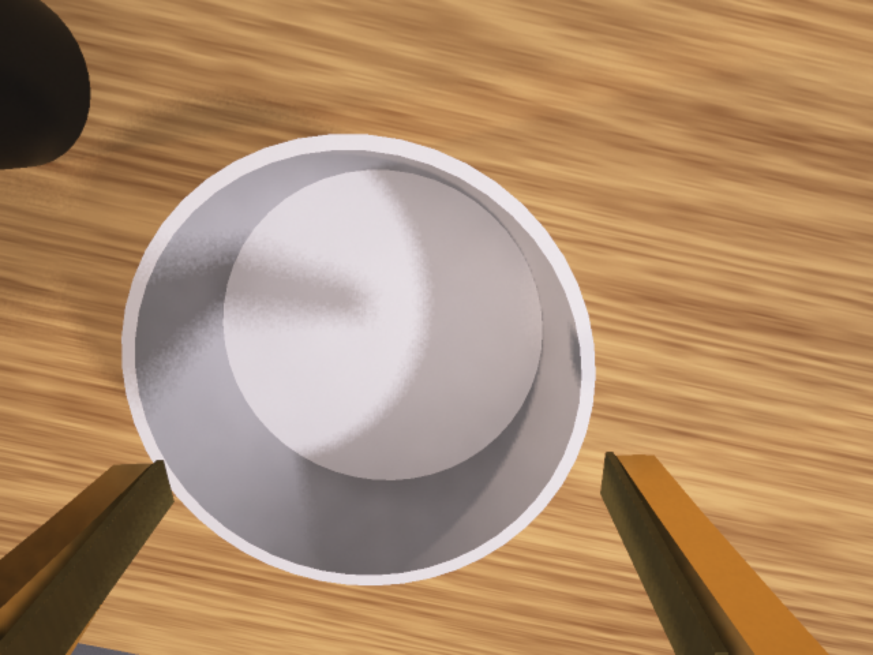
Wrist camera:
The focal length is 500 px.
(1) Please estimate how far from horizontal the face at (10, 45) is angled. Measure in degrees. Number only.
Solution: 82
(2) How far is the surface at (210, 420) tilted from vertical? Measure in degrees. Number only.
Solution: 2
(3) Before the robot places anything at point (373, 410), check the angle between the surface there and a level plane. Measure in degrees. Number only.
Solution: 0
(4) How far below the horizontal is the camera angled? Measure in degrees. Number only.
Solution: 76
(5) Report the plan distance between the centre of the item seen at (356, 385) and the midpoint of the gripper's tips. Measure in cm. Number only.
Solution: 1.3
